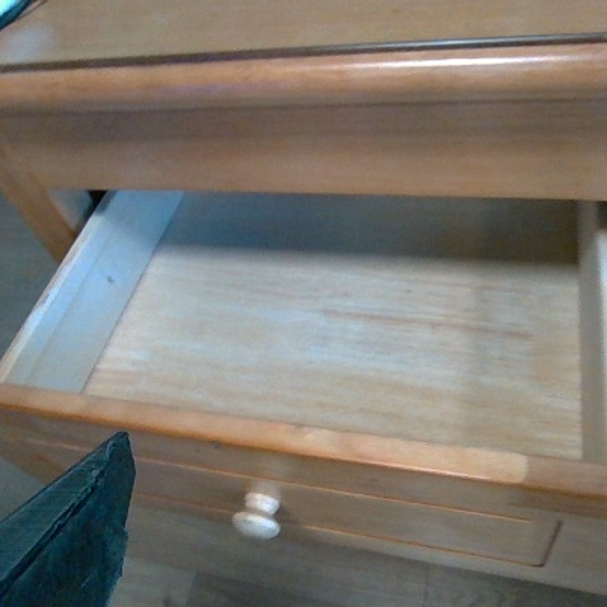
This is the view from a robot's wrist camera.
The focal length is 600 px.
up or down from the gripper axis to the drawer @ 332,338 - down
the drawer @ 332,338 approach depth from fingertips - 28.3 centimeters
